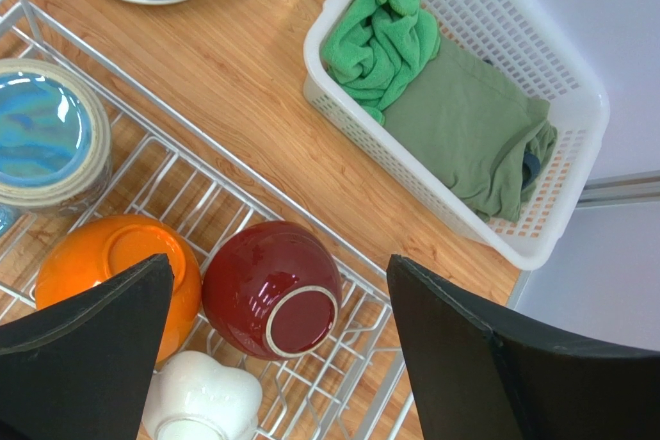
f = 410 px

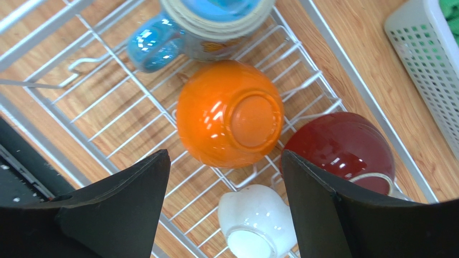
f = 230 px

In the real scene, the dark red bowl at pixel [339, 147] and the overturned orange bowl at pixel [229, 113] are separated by 11.0 centimeters, point to point.
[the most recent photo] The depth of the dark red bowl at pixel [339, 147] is 21.5 centimeters.
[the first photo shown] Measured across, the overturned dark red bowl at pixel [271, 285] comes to 10.7 centimeters.
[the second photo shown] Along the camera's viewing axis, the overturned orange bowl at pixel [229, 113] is 19.1 centimeters out.
